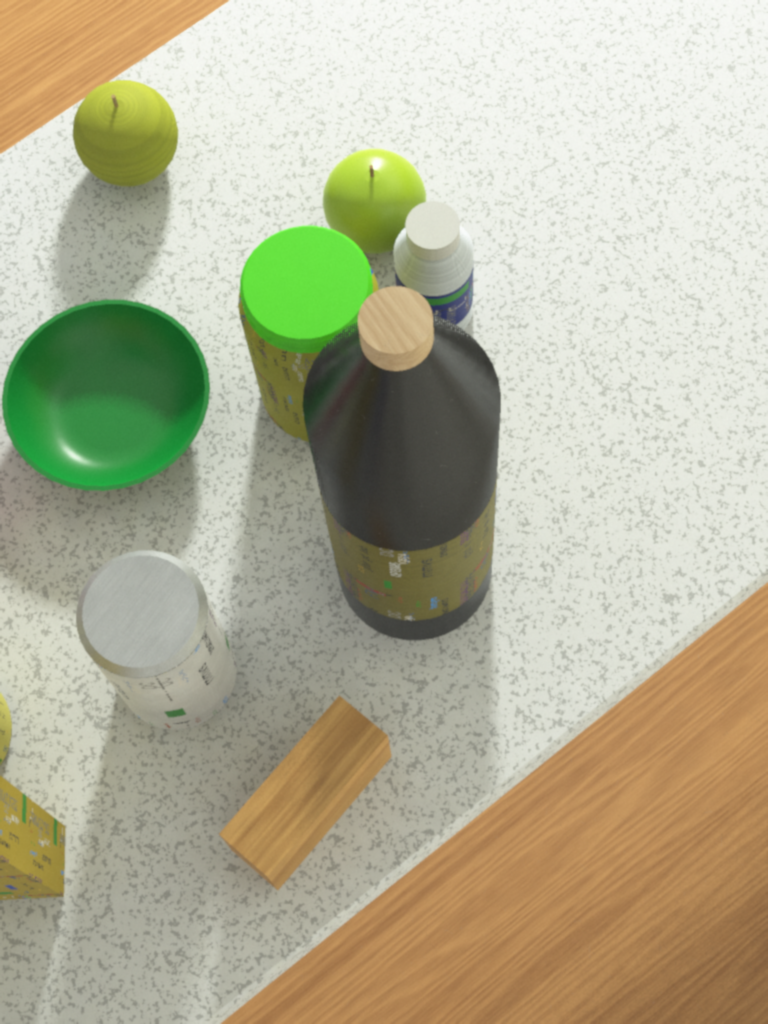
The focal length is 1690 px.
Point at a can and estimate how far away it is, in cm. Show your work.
Pixel: (157, 639)
Edge pixels: (100, 669), (215, 612)
Apparent size = sqrt((215 - 100)^2 + (669 - 612)^2) = 128 px
Physical size ≈ 6.3 cm
Distance = focal length * physical size / apparent size = 1690 * 6.3 / 128 = 83.2 cm
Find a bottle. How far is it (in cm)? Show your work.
Pixel: (437, 261)
Edge pixels: (394, 265), (473, 265)
Apparent size = 473 - 394 = 79 px
Physical size ≈ 4.4 cm
Distance = focal length * physical size / apparent size = 1690 * 4.4 / 79 = 94.1 cm
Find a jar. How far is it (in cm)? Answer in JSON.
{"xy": [298, 310], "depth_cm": 87.4}
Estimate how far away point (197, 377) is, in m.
0.986
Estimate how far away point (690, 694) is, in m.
1.688
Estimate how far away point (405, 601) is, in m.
0.879
